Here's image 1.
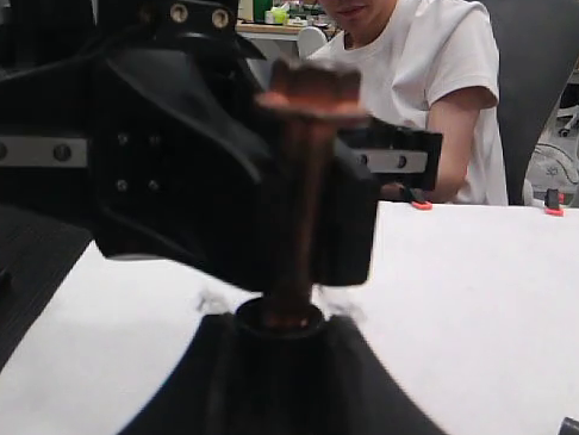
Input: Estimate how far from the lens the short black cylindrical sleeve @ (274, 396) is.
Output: about 10.1cm
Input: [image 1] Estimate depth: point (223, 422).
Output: about 8.1cm
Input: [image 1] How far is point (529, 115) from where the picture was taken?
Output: about 112.8cm
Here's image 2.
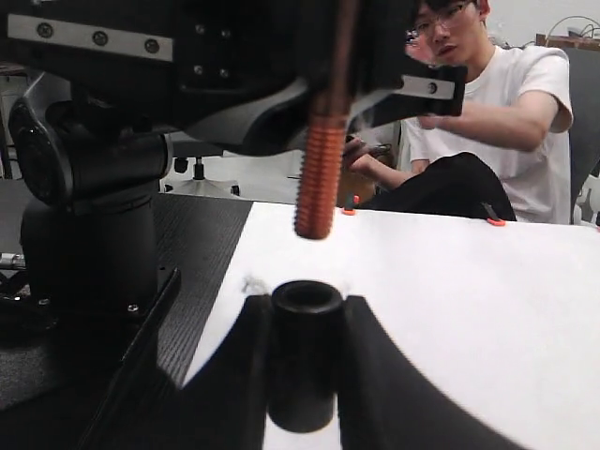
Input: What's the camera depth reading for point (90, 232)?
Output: about 32.9cm
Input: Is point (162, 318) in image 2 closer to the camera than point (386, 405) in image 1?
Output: nope
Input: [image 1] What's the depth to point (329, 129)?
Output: about 8.8cm
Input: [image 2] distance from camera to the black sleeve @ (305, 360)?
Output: about 10.5cm
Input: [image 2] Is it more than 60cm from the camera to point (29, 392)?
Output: nope
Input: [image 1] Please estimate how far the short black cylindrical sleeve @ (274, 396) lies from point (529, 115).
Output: about 114.9cm
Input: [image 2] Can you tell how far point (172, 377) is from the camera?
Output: about 31.4cm
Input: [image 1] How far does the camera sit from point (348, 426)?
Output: about 7.9cm
